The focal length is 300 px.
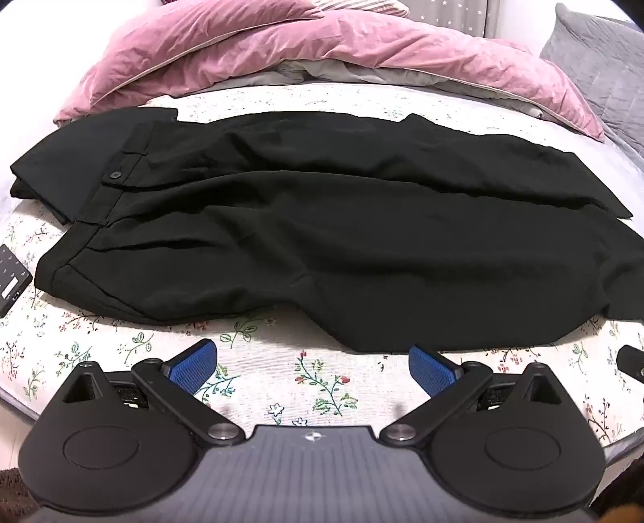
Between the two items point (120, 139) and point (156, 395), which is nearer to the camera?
point (156, 395)

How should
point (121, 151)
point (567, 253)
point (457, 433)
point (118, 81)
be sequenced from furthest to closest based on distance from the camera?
point (118, 81) → point (121, 151) → point (567, 253) → point (457, 433)

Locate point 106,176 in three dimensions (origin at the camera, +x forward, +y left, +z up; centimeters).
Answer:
(28.5, 25.0, 11.9)

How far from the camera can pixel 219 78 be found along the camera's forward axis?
573mm

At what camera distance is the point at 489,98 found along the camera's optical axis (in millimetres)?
601

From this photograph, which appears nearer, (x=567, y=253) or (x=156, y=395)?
(x=156, y=395)

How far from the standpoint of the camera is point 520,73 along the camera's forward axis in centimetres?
52.5

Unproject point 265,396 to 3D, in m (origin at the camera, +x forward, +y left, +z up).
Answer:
(0.158, 0.026, -0.069)

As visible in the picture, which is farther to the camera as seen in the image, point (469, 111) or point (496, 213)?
point (469, 111)

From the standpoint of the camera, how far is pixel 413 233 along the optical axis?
0.24 meters

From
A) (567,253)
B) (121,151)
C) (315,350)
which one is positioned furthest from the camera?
(121,151)

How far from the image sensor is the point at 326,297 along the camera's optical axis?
0.20 meters

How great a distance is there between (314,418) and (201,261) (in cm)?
14.4

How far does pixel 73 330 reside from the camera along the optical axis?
184 millimetres

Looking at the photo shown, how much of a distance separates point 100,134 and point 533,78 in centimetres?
102.0

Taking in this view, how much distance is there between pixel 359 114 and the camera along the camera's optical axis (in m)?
0.44

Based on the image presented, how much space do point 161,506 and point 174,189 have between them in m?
0.29

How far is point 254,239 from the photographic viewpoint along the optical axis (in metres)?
0.23

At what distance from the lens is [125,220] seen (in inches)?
9.79

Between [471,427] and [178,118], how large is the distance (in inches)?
23.43

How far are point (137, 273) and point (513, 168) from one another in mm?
458

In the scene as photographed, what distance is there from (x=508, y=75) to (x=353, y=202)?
728mm

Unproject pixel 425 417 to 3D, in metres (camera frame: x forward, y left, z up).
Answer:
(0.065, -0.028, -0.035)
